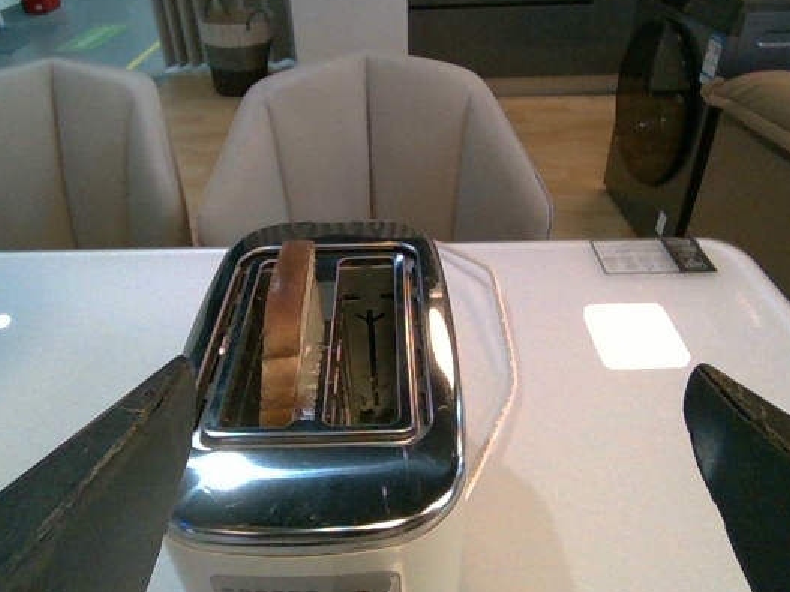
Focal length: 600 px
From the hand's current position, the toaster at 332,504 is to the left.
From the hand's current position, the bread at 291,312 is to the left.
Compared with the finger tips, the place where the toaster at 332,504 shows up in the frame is lower.
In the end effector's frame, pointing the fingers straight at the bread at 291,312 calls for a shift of 2.3in left and 4.4in down.
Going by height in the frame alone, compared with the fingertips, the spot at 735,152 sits higher.
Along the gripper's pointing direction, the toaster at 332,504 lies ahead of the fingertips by 3.5in.
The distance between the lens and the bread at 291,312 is 12.1in.
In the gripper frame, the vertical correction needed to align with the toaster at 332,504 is 6.0in down.
